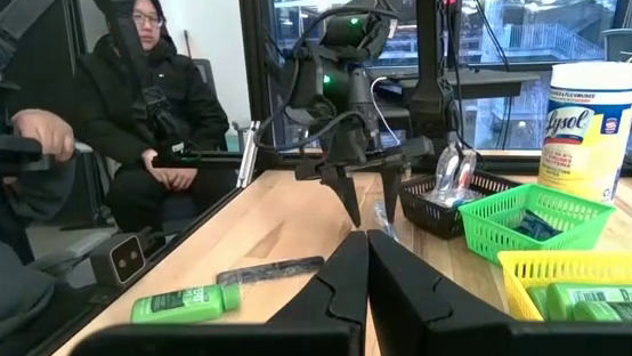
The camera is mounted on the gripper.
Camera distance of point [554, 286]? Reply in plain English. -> Depth: 12.1in.
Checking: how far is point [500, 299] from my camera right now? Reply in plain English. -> About 14.8in.
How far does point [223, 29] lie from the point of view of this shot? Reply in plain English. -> Around 130.9in.
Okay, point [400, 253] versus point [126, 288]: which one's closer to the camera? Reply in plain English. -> Point [400, 253] is closest.
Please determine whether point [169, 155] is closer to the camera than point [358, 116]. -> nope
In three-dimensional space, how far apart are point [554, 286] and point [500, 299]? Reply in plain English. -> They're about 3.0in apart.
